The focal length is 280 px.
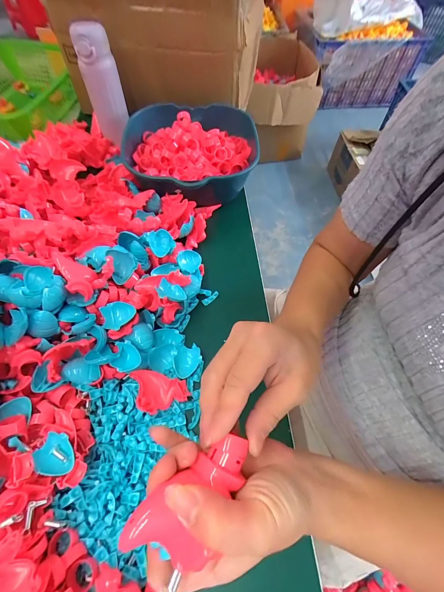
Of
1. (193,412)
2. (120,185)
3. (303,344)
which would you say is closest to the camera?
(303,344)

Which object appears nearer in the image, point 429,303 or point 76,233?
point 429,303

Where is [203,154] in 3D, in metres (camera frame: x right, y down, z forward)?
(-0.035, -0.272, 0.541)

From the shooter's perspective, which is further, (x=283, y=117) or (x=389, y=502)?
(x=283, y=117)

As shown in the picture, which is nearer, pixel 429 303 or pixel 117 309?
pixel 429 303

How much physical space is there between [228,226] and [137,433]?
39.7 cm

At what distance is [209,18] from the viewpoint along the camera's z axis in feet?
1.794

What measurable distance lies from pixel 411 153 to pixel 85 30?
0.599 m

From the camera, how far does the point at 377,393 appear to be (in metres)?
0.321

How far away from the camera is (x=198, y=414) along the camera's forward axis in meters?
0.367

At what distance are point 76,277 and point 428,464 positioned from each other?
452 millimetres

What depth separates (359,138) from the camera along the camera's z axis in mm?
1611

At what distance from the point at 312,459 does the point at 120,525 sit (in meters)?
0.220

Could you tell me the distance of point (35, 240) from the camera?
38.2cm

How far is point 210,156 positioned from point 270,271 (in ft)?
2.934

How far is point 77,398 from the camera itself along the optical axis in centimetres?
35.5

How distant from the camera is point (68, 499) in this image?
30.6cm

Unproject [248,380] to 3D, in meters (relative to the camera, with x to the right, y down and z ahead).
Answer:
(0.018, 0.057, 0.188)

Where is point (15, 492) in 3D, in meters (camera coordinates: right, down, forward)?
(-0.201, 0.191, 0.273)

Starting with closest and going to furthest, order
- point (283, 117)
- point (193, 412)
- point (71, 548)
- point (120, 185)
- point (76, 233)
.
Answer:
point (71, 548) < point (193, 412) < point (76, 233) < point (120, 185) < point (283, 117)

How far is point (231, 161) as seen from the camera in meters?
0.529

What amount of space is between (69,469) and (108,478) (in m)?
0.046

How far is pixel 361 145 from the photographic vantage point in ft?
5.253
